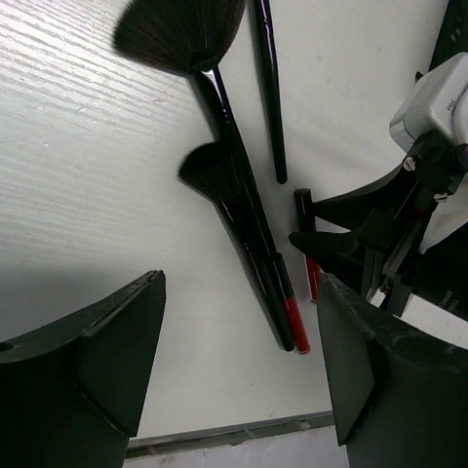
### remaining end effector advance to the brush seen at x=261, y=17? Reply in plain English.
The gripper's remaining advance to be level with the brush seen at x=261, y=17 is 7 inches.

